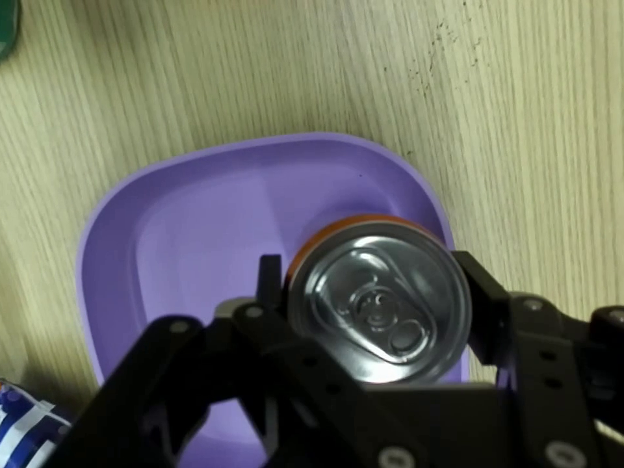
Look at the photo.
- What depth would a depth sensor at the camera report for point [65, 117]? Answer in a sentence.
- The estimated depth of point [65, 117] from the camera is 24.3 centimetres.
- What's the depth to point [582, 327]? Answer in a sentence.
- Point [582, 327] is at a depth of 13.0 centimetres.
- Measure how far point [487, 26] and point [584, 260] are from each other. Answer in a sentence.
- Taking depth into account, point [487, 26] and point [584, 260] are 12.8 centimetres apart.
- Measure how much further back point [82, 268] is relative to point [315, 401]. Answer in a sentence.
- With point [315, 401] set to zero depth, point [82, 268] sits at 14.3 centimetres.
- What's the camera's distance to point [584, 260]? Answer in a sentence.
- Point [584, 260] lies at roughly 25.7 centimetres from the camera.
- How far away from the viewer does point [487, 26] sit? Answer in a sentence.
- From where the picture was taken, point [487, 26] is about 23.4 centimetres away.
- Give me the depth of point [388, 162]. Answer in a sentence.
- The distance from the camera to point [388, 162] comes out to 23.1 centimetres.
